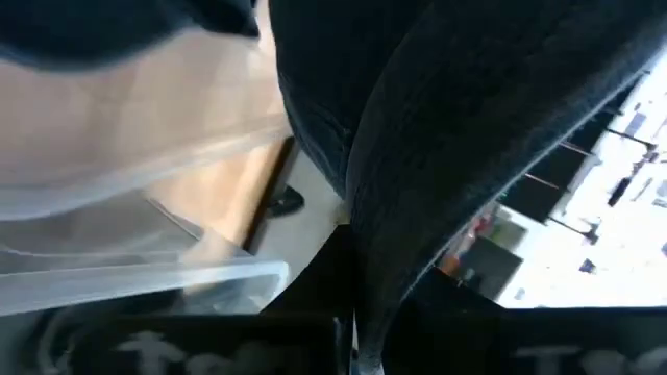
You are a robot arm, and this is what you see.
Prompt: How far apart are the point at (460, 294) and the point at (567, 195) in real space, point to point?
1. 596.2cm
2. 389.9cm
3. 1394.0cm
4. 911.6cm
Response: 2

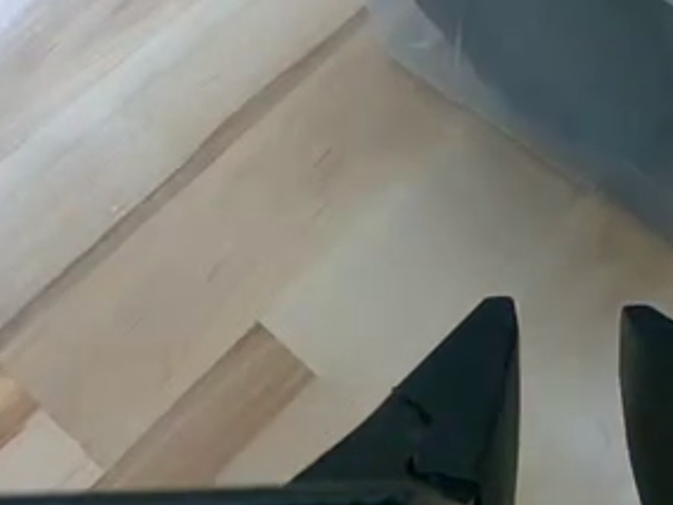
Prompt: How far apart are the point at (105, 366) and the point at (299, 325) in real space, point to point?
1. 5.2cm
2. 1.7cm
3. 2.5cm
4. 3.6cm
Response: 1

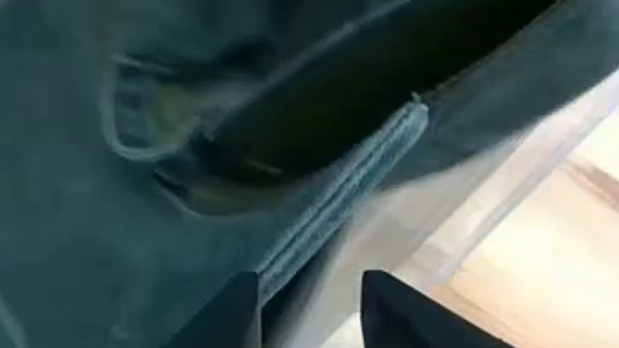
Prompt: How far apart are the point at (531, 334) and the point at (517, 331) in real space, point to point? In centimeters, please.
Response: 0.7cm.

